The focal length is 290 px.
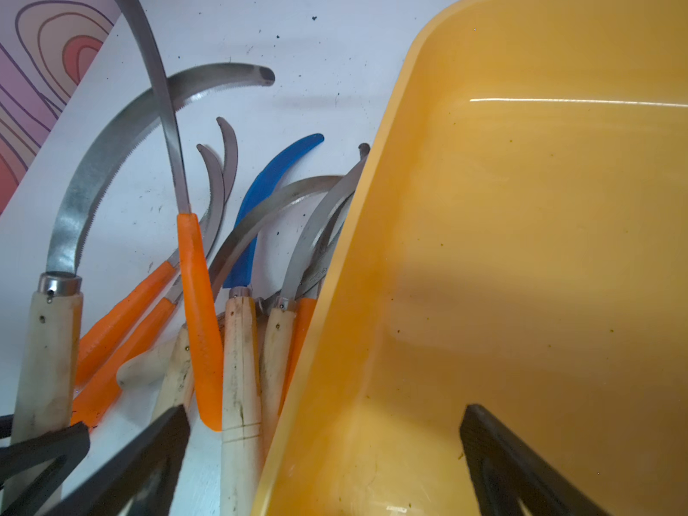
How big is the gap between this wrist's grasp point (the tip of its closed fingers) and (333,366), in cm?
7.4

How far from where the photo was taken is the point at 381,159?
0.554ft

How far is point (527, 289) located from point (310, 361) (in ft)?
0.469

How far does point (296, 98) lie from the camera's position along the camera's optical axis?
30.9cm

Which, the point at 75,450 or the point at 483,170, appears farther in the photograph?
the point at 483,170

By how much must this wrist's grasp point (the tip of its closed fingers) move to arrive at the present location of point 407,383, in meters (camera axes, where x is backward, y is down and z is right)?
(-0.097, 0.026, 0.046)

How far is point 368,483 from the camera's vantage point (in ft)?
0.593

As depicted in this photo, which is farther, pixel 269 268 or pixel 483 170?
pixel 269 268

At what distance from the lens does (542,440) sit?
6.47 inches

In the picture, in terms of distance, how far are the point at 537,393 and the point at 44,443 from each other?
0.269 meters

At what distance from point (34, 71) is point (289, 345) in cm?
59.9

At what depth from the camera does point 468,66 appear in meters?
0.217

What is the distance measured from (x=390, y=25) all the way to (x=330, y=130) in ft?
0.437

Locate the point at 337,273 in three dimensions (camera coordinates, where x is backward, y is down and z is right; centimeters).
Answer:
(-15.6, 0.8, -0.4)

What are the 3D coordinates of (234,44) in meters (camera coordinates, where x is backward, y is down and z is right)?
(-0.373, -0.263, -0.146)

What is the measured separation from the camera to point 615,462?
0.155 m

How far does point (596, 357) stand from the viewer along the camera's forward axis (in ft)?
0.558

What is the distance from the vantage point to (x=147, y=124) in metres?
0.142

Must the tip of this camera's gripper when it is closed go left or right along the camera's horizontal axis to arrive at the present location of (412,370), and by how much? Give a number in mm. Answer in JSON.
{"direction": "right", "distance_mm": 49}

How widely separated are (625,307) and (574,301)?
0.024m

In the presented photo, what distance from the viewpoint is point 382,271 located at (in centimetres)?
20.8

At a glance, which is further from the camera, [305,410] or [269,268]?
[269,268]

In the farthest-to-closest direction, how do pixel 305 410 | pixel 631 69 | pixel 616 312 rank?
pixel 631 69 → pixel 616 312 → pixel 305 410

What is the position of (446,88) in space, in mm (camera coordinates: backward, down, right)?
(-227, -122, 78)

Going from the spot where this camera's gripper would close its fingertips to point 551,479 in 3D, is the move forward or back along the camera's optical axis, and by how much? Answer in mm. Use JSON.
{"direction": "back", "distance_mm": 30}

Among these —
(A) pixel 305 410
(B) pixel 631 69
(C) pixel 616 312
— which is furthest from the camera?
(B) pixel 631 69

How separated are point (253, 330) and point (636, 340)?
0.229 m
